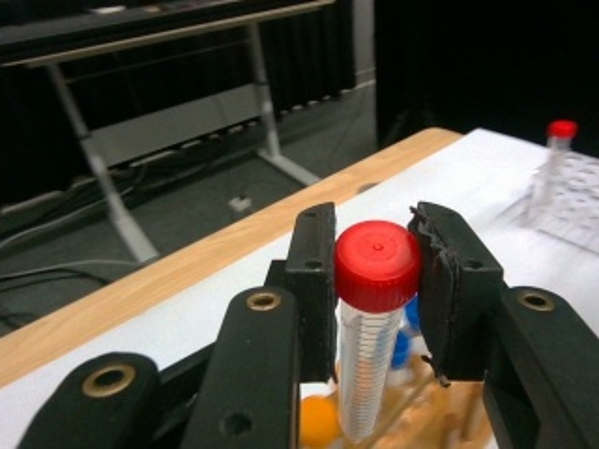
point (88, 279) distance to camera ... 150 centimeters.
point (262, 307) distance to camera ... 7 centimeters.
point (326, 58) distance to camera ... 248 centimeters.
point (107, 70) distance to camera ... 177 centimeters.
